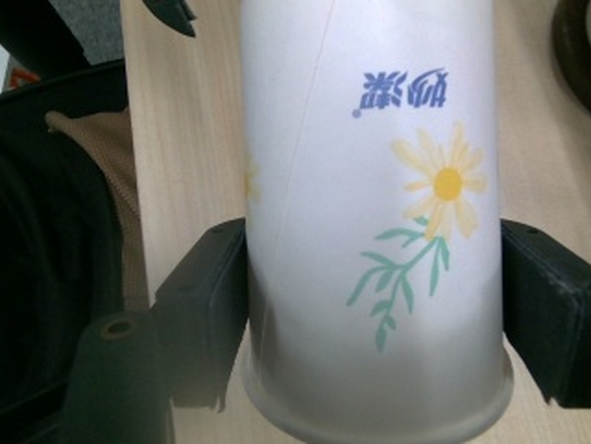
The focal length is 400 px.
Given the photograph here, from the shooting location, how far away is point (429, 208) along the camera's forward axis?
59 millimetres

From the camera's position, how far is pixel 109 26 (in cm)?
107.4

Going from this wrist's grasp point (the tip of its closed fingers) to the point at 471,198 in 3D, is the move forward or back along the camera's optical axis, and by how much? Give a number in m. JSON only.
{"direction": "back", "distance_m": 0.049}

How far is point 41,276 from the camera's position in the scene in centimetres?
24.1

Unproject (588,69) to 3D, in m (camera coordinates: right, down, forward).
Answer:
(0.122, -0.064, 0.155)

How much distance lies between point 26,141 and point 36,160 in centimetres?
2.7

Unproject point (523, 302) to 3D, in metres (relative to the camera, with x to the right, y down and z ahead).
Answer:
(0.042, 0.015, 0.071)

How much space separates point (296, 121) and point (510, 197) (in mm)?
134

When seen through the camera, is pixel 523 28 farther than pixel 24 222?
No

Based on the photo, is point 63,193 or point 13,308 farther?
point 63,193

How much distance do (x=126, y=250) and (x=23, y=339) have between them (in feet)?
0.229

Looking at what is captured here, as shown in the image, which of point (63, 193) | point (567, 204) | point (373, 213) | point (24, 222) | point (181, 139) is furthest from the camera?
point (63, 193)

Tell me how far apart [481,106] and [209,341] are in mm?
57

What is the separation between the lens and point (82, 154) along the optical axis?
0.301m

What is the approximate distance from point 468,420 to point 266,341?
0.116ft

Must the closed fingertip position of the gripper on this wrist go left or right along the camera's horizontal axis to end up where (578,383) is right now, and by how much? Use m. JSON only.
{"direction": "right", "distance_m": 0.026}

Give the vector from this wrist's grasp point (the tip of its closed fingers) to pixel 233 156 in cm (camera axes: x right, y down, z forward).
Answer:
(-4.7, -3.6, 7.5)

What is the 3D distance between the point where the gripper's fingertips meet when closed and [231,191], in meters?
0.088

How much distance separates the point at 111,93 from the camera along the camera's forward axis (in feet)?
1.269

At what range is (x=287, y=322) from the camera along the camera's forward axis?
66mm

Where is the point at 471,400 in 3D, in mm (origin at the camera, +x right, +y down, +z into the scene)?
(28, 29, 62)

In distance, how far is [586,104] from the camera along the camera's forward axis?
0.160 meters

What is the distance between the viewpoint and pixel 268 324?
0.069 m

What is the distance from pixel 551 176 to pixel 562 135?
1.9cm

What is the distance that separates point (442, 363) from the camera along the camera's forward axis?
59 millimetres

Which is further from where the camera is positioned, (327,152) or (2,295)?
(2,295)

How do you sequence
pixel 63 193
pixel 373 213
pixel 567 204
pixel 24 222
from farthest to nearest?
pixel 63 193, pixel 24 222, pixel 567 204, pixel 373 213
